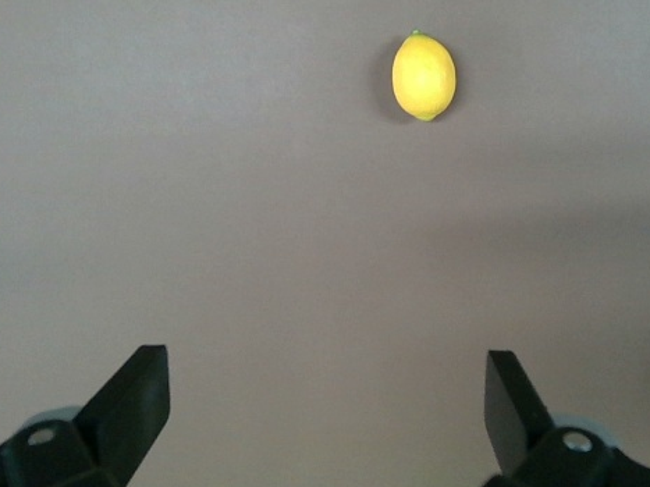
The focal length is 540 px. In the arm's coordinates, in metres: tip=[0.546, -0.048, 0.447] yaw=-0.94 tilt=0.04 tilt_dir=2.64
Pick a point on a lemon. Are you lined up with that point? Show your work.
Lemon: pixel (426, 77)
Going straight down, the gripper lands at: (366, 187)
Offset right in the image ≈ 0.065 m
Offset up in the image ≈ 0.117 m
Image right, in the arm's axes = (cos(yaw), sin(yaw)) = (cos(-0.94), sin(-0.94)) = (0.590, -0.808)
Image up, in the arm's axes = (-sin(yaw), cos(yaw)) = (0.808, 0.590)
Move = offset right · image right + offset up · image up = 0.065 · (0.590, -0.808) + 0.117 · (0.808, 0.590) = (0.133, 0.017) m
Target = tip + move = (0.546, -0.048) + (0.133, 0.017) = (0.679, -0.031) m
Length of the move = √(0.133² + 0.017²) = 0.134 m
Lined up (within 0.02 m)? 0.134 ≥ 0.02, so no
